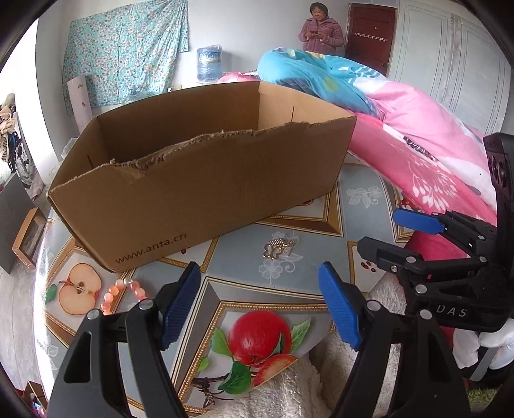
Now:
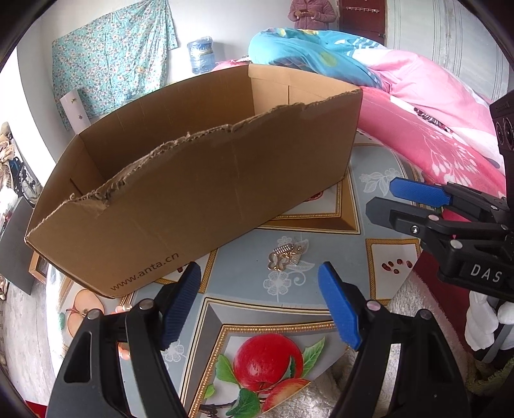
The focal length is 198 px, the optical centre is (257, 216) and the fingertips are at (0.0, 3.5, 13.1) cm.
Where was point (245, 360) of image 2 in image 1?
[240, 333]
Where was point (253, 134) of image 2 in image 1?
[268, 141]
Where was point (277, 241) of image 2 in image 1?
[271, 235]
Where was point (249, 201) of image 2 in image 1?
[253, 197]
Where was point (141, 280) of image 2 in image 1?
[146, 256]
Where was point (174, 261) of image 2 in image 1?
[181, 241]
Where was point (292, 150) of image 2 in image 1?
[294, 159]
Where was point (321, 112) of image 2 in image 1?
[321, 131]
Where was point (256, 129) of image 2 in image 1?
[271, 137]
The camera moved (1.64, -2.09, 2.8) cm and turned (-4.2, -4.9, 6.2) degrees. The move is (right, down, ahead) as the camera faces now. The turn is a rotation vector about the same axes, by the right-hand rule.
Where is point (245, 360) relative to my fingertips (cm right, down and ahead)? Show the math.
Match in image 1: (240, 333)
Lens distortion: too large to triangulate
Depth by eye ~ 11.6 cm
Right of the camera ~ -0.9 cm
Down from the camera ~ 10.4 cm
Offset = (right, down, depth) - fingertips = (-0.9, 10.4, 11.6) - (0.0, 3.5, 13.1) = (-0.9, 6.9, -1.5) cm
Between the fingers? no
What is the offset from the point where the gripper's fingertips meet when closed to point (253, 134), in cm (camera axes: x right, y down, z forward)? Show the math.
Match in image 1: (268, 141)
Lens distortion: small
Without the rotation = (268, 141) rotated by (4.2, 4.9, -6.2) degrees = (276, 122)
Shift in x = 276 - 253 = 23 px
Pixels from centre = 276 - 257 = 19 px
Depth = (focal length * move right - pixels from centre * move ahead) / shift = (198 * 1.64 - 19 * 2.8) / 23 = (324.72 - 53.2) / 23 = 271.52 / 23 = 11.8 cm
Right of the camera ~ -0.2 cm
Down from the camera ~ -5.2 cm
Offset = (right, down, depth) - fingertips = (-0.2, -5.2, 11.8) - (0.0, 3.5, 13.1) = (-0.2, -8.7, -1.3) cm
Between the fingers? no
